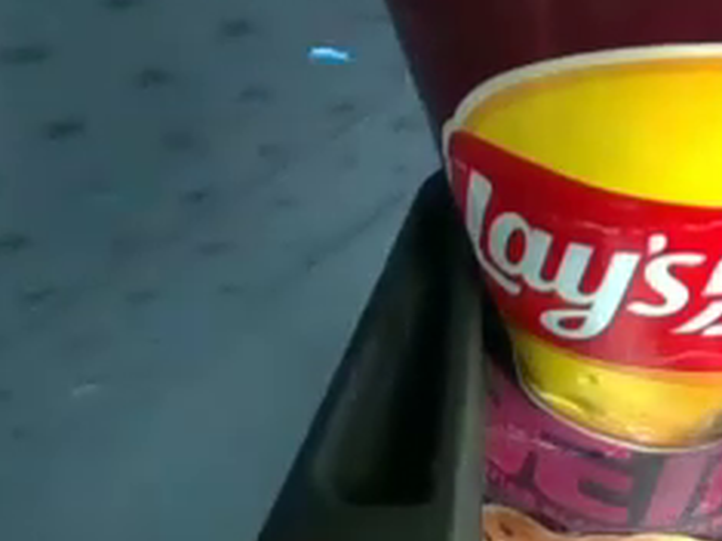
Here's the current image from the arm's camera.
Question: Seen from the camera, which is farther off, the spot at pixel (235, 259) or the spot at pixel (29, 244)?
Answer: the spot at pixel (235, 259)

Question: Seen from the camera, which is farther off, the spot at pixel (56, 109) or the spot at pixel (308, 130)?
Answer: the spot at pixel (308, 130)

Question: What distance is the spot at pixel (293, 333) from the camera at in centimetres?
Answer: 34.6 cm

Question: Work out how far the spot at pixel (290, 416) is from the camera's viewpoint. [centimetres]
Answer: 32.8 cm

